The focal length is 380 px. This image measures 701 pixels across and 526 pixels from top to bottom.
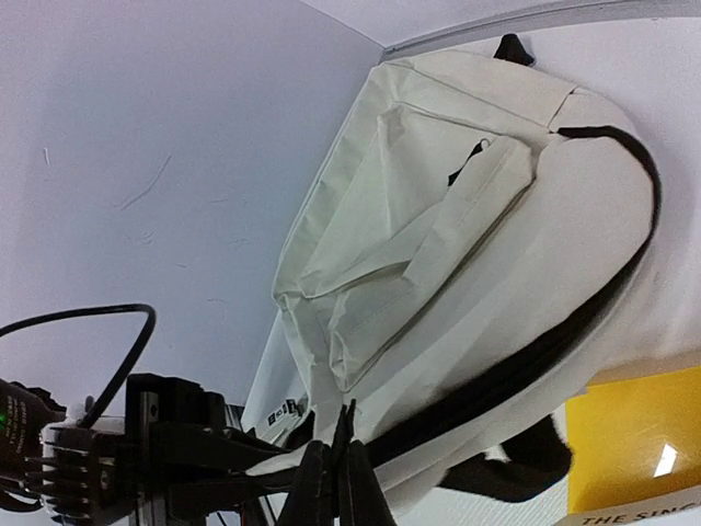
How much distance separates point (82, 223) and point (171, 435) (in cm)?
49.1

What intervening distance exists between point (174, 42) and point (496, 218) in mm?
534

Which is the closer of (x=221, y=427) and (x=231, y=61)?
(x=221, y=427)

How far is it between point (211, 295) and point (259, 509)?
0.37 metres

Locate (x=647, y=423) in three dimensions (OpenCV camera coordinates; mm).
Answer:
(172, 90, 151)

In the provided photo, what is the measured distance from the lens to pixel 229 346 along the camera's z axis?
66.0cm

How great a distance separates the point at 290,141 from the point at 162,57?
0.834 feet

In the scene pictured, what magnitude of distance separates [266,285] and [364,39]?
0.47 m

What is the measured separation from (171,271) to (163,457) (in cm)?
47.4

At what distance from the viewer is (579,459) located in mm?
180

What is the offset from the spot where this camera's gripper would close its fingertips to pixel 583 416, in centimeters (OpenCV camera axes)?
(14.6, 4.3, 9.4)

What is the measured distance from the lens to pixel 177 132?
520 mm

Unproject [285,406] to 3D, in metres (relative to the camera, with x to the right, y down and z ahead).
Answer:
(-0.076, 0.188, 0.471)

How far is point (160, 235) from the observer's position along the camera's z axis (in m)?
0.55

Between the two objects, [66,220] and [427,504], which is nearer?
[427,504]

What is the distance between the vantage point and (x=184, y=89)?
1.656 feet

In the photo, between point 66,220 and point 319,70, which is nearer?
point 66,220

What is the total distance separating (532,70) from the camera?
252 mm

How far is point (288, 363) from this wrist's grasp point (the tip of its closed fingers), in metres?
0.49

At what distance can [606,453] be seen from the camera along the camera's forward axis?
0.549ft

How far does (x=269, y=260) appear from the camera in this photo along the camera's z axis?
2.110 ft

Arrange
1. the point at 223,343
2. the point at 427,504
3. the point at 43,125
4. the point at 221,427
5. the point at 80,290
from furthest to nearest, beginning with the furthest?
the point at 223,343
the point at 80,290
the point at 43,125
the point at 427,504
the point at 221,427

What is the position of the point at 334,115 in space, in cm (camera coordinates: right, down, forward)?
(-1.4, -25.3, 61.3)

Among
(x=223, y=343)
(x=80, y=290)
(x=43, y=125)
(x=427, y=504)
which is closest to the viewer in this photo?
(x=427, y=504)

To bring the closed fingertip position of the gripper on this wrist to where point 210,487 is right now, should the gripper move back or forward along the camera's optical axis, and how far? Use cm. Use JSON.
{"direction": "forward", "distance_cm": 5.6}

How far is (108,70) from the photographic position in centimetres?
44.6

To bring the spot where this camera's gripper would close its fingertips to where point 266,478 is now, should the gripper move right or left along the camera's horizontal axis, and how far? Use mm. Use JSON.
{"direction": "left", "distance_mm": 39}
